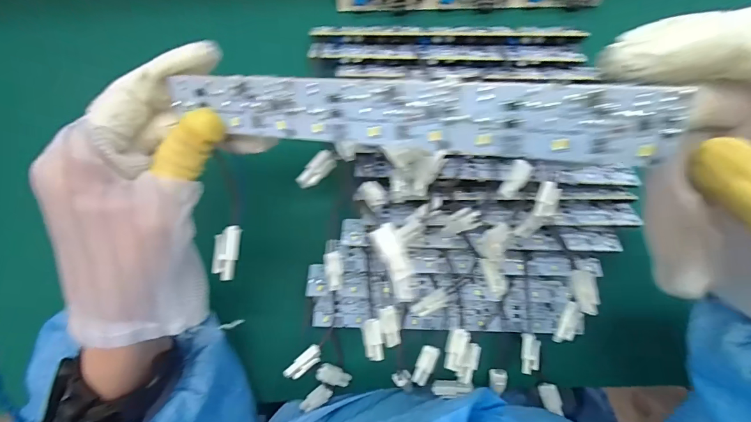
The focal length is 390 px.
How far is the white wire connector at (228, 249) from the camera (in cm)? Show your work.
Edges: (229, 225), (222, 281)
Real span ≈ 2.8 cm
Span in pixels = √((229 - 222)² + (281 - 225)²) = 56 px
Depth = focal length × real span / span in pixels = 390 × 2.8 / 56 = 19.5 cm
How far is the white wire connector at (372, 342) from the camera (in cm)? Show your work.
Edges: (369, 318), (376, 361)
Real span ≈ 2.8 cm
Span in pixels = √((376 - 369)² + (361 - 318)²) = 44 px
Depth = focal length × real span / span in pixels = 390 × 2.8 / 44 = 24.8 cm
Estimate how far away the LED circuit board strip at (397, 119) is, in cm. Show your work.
Edges: (178, 106), (685, 119)
Real span ≈ 18.8 cm
Span in pixels = √((685 - 178)² + (119 - 106)²) = 507 px
Depth = focal length × real span / span in pixels = 390 × 18.8 / 507 = 14.5 cm
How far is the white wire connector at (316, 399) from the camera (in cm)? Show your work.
Edges: (303, 410), (330, 388)
Real span ≈ 2.6 cm
Span in pixels = √((330 - 303)² + (410 - 388)²) = 35 px
Depth = focal length × real span / span in pixels = 390 × 2.6 / 35 = 29.0 cm
